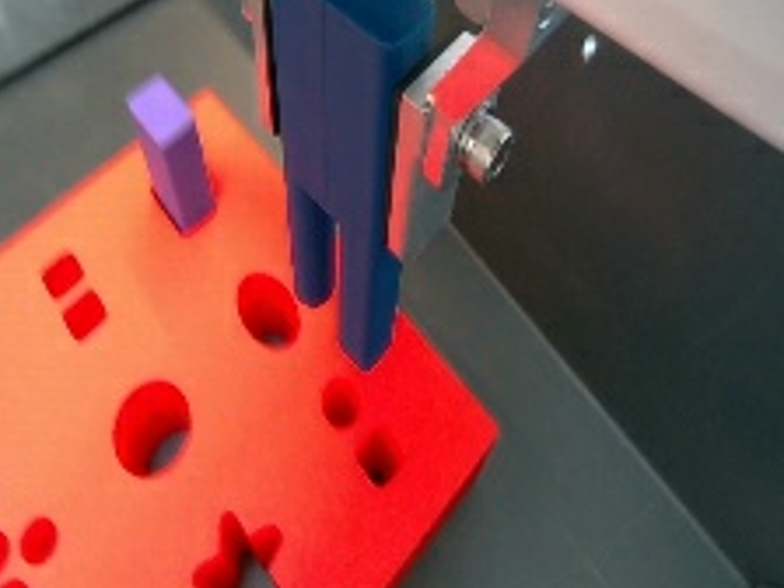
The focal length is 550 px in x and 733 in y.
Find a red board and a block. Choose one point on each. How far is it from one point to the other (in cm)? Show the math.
Red board: at (40, 519), depth ~ 23.6 cm
Block: at (166, 124), depth ~ 26.2 cm
Offset across the image ~ 14.2 cm
Depth offset = 26.2 - 23.6 = 2.6 cm
Total distance = sqrt(offset across the image**2 + depth offset**2) = sqrt(14.2**2 + 2.6**2) = 14.4 cm
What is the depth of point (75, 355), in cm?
26.7
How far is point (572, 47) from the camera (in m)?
0.26
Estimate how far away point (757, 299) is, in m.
0.23
